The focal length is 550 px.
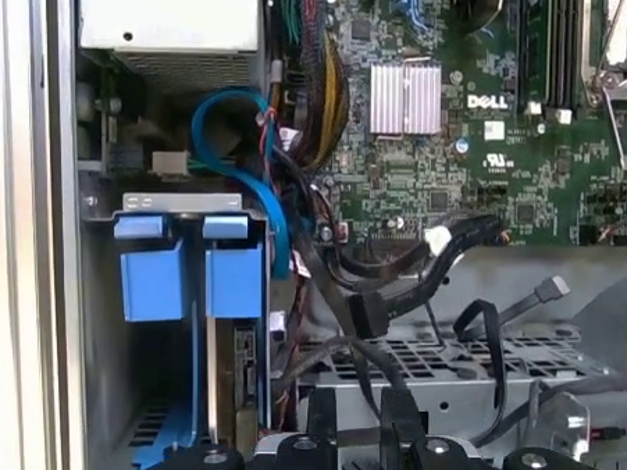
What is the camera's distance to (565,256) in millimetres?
370

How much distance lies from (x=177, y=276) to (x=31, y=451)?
24.4 centimetres

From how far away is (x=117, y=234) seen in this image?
198 mm

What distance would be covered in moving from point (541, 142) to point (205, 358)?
0.830 feet

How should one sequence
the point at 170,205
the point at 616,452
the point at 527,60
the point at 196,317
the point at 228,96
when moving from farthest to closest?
the point at 527,60 → the point at 616,452 → the point at 228,96 → the point at 196,317 → the point at 170,205

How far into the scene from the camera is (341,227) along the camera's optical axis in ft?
1.119

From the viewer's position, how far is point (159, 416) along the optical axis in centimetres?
28.5

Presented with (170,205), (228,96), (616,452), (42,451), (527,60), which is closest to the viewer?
(170,205)

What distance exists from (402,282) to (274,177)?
4.84 inches

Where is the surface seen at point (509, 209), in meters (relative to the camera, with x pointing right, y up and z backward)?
(0.127, 0.017, -0.355)

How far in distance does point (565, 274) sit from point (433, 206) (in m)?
0.107

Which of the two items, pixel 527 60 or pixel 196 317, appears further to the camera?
pixel 527 60

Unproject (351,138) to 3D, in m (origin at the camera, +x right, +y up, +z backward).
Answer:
(0.023, 0.060, -0.344)

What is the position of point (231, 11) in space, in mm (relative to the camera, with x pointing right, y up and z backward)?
(-29, 78, -193)

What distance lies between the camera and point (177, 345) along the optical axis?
1.137ft

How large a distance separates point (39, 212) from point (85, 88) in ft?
0.579

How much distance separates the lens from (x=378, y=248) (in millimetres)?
346

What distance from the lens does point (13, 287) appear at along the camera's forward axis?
35.4cm

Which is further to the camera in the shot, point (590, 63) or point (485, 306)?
point (590, 63)

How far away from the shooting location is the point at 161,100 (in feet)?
0.873

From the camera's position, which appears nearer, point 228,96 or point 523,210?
point 228,96

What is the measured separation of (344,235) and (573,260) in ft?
0.528

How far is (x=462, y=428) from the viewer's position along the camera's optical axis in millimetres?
278
